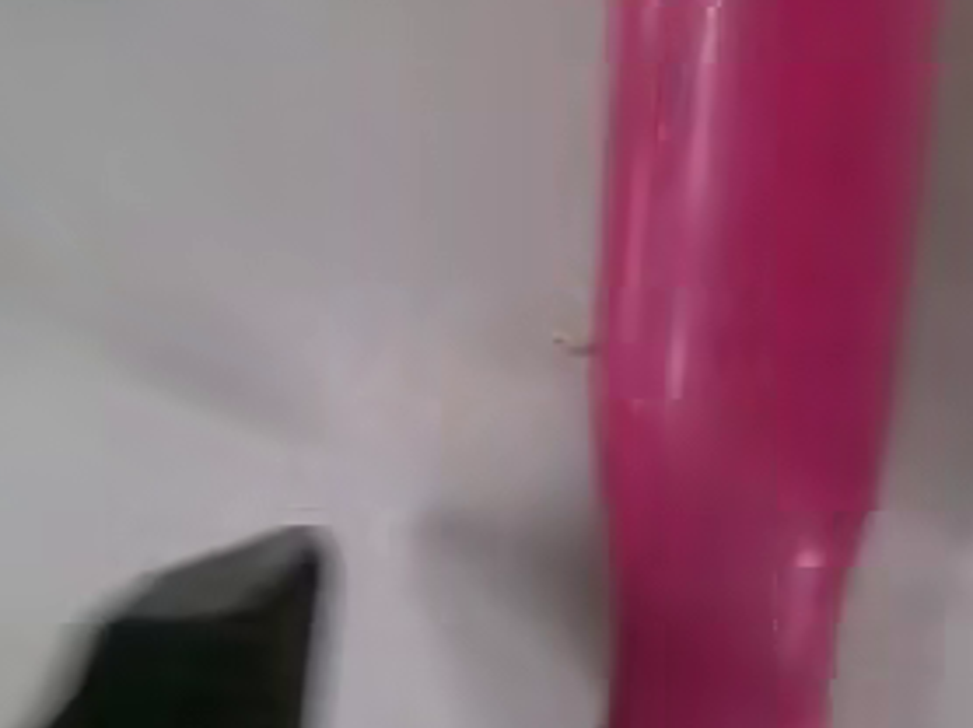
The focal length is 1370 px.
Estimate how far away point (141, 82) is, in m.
0.101
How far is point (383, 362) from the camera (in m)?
0.103
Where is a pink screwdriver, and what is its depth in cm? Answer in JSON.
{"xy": [782, 141], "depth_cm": 9.0}
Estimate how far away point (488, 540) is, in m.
0.103
